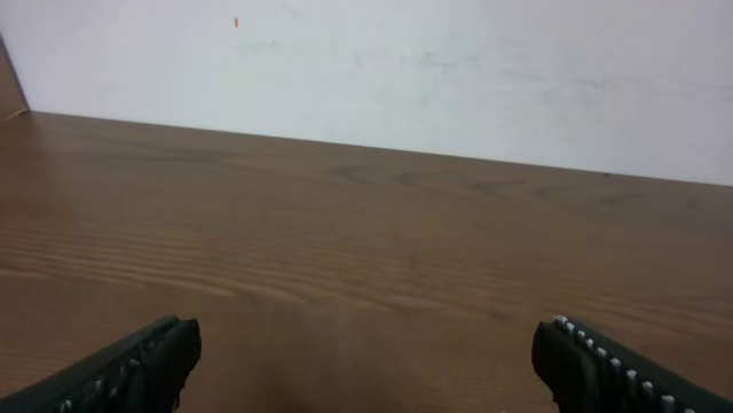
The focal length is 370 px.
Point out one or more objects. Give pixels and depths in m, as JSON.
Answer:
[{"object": "white wall", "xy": [400, 69], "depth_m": 0.553}]

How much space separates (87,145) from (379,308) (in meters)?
0.485

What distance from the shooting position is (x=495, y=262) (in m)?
0.393

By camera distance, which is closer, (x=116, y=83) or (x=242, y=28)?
(x=242, y=28)

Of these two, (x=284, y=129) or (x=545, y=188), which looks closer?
(x=545, y=188)

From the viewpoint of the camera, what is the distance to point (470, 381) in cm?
27.2

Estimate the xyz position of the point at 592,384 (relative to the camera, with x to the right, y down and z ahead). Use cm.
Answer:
(4.7, 3.7, 7.8)

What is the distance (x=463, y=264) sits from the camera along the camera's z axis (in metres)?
0.384

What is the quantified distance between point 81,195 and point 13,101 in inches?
12.53

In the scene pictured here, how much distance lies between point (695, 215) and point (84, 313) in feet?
2.429

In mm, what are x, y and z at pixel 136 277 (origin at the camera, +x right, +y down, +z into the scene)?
(-203, 61, 323)

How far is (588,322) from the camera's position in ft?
1.094

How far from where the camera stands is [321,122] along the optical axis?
23.47 inches

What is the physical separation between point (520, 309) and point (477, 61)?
0.371 metres

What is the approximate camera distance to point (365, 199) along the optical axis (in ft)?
1.551

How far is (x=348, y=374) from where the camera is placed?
267 millimetres

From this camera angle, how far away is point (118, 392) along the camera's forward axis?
0.229ft

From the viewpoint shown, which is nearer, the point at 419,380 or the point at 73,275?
the point at 419,380
